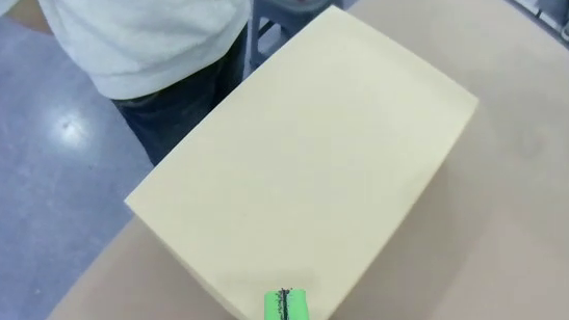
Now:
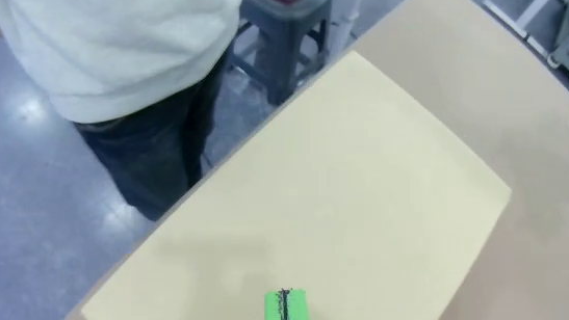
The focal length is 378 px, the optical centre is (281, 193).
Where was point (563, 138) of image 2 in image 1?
[550, 78]
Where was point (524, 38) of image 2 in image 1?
[536, 15]
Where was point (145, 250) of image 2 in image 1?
[177, 153]
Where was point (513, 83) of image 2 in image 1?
[496, 33]
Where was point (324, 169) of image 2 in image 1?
[312, 88]
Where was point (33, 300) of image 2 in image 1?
hidden
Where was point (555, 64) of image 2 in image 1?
out of view
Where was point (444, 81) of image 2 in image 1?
[429, 35]
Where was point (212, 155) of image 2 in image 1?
hidden
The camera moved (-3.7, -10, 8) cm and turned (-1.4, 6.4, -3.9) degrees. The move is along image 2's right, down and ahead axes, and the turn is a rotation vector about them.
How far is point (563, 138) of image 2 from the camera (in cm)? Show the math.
In image 1: (550, 78)
Lens distortion: too large to triangulate
Depth ~ 51.3 cm
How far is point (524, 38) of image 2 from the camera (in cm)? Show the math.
In image 1: (536, 15)
Lens distortion: too large to triangulate
Depth ~ 182.1 cm
